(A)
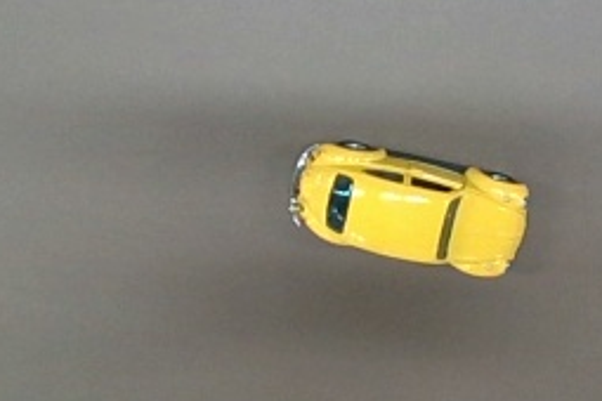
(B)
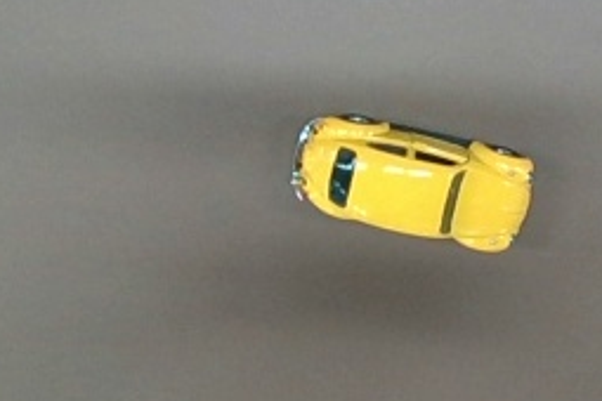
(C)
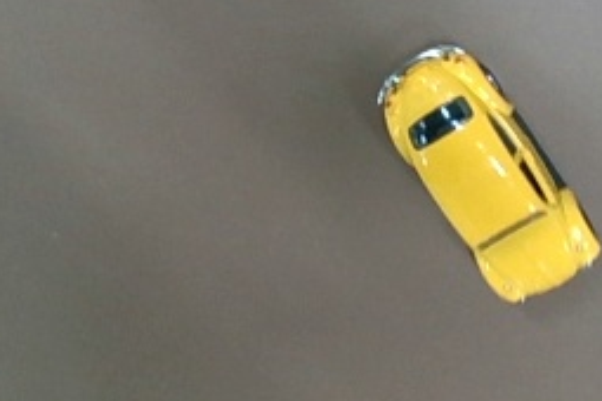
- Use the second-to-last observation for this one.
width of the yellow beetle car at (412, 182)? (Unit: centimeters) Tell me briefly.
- The width across the yellow beetle car at (412, 182) works out to 4.5 centimetres.
